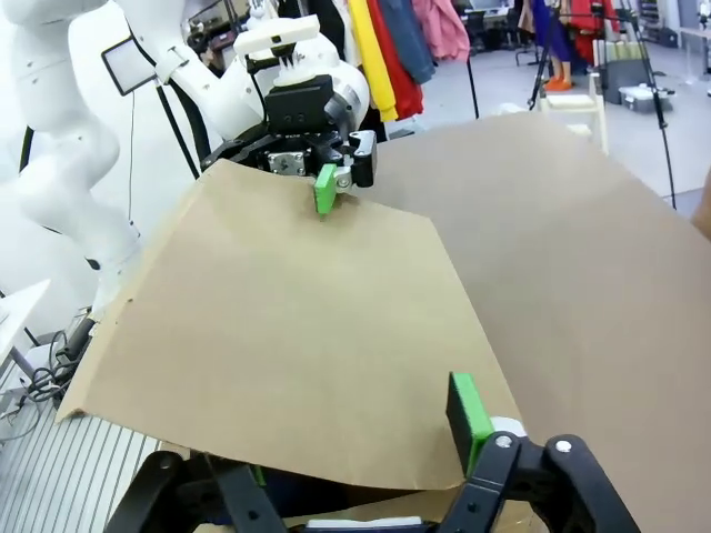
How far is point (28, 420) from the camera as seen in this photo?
0.60m

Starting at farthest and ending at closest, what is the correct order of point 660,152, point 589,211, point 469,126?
point 660,152, point 469,126, point 589,211

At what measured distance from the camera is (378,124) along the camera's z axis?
1.72m

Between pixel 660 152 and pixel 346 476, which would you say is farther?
pixel 660 152

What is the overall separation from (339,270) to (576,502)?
0.17 m

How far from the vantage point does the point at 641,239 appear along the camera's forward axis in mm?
354

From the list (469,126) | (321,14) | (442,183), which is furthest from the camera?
(321,14)

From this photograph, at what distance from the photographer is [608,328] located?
0.29 m

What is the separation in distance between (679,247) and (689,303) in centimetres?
8.9

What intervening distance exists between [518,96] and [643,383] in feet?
13.10

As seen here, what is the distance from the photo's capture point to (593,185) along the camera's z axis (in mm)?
456

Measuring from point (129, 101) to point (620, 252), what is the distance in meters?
1.00

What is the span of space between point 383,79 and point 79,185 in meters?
1.31

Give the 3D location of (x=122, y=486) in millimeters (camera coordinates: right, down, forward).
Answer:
(-327, 298, 441)

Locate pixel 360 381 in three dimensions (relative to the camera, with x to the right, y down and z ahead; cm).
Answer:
(0.2, 4.3, 15.9)

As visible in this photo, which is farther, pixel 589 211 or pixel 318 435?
pixel 589 211

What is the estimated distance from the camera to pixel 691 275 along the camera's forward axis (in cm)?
29.3

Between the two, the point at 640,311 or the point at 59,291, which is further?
the point at 59,291

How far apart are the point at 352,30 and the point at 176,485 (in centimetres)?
168.5

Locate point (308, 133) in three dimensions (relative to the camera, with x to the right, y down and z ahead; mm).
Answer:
(-42, -125, 341)

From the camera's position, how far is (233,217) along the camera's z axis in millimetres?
218

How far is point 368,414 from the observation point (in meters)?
0.15

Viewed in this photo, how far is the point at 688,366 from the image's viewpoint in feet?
0.76
